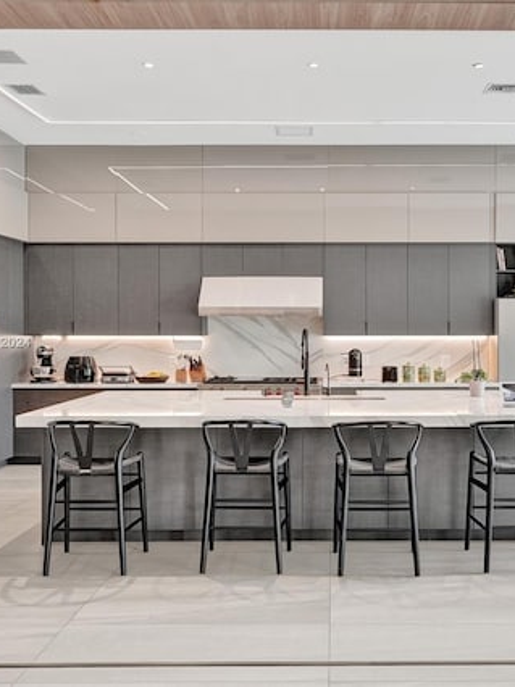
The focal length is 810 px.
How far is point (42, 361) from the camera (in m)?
8.363
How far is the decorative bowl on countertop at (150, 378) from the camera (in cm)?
842.2
